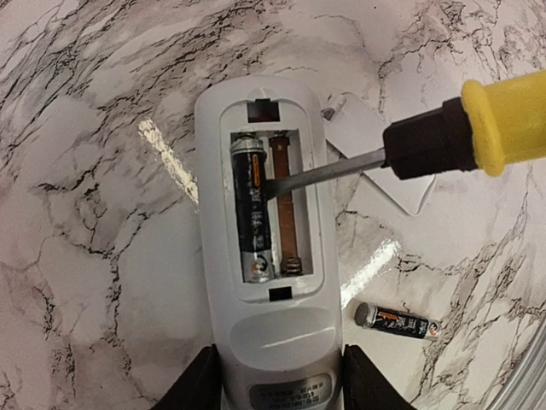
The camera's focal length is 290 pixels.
With respect to the battery @ column 247, row 149, the screwdriver @ column 488, row 128 is positioned to the right in the frame.
In terms of distance from the viewer, the screwdriver @ column 488, row 128 is, compared with the battery @ column 247, row 149, closer.
